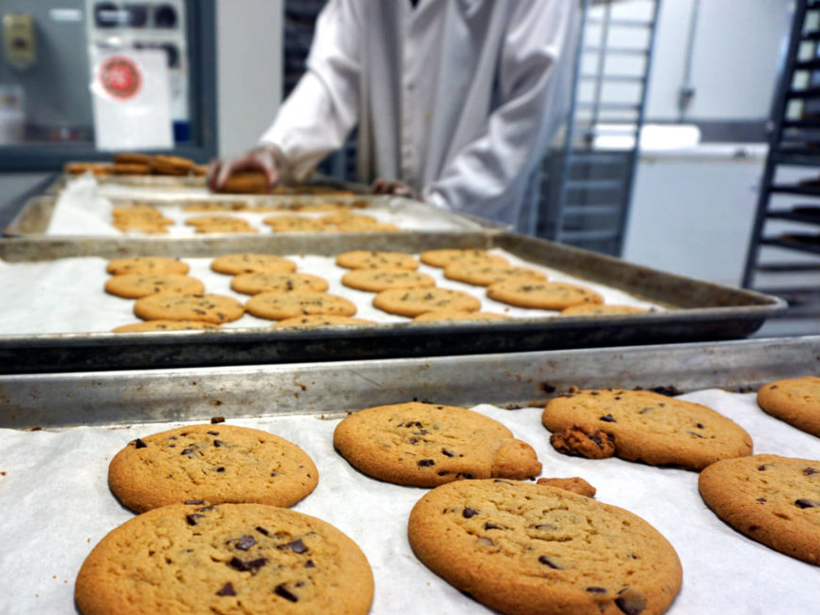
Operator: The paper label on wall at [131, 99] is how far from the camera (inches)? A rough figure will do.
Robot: I'd estimate 83in.
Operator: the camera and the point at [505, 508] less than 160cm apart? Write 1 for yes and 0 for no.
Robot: 1
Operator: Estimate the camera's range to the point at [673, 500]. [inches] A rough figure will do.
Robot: Looks like 27in.
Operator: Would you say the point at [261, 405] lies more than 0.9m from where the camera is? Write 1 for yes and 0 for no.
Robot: 0
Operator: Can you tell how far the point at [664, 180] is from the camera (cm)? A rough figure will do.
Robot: Roughly 241cm.
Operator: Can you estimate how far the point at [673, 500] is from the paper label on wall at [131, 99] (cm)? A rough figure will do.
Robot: Best guess: 177cm.
